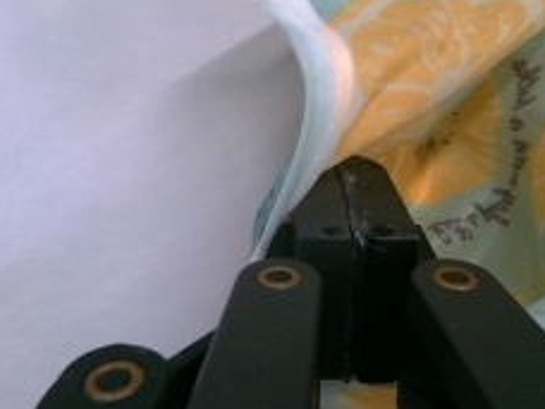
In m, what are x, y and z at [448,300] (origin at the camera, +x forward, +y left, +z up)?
(0.068, -0.023, -0.013)

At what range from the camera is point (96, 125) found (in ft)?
0.352

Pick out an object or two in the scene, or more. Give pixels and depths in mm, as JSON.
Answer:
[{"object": "cloth", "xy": [493, 106], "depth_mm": 123}]

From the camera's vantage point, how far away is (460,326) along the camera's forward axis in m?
0.063

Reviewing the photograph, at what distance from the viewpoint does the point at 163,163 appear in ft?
0.357

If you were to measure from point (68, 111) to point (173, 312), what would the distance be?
0.046 metres

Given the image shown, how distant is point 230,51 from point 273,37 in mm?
12

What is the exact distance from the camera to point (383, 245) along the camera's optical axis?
0.077 metres

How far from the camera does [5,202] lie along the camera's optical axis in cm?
9.9

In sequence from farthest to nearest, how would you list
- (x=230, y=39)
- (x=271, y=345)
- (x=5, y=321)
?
(x=230, y=39), (x=5, y=321), (x=271, y=345)

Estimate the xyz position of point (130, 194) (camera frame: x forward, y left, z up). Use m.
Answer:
(0.105, 0.029, 0.002)

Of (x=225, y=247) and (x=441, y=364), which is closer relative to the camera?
(x=441, y=364)

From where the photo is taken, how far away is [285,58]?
0.403 feet

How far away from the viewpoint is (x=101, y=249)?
0.332 ft

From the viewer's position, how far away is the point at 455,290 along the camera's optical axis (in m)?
0.069

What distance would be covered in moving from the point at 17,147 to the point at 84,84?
0.019m

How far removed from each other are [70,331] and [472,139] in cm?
8.9
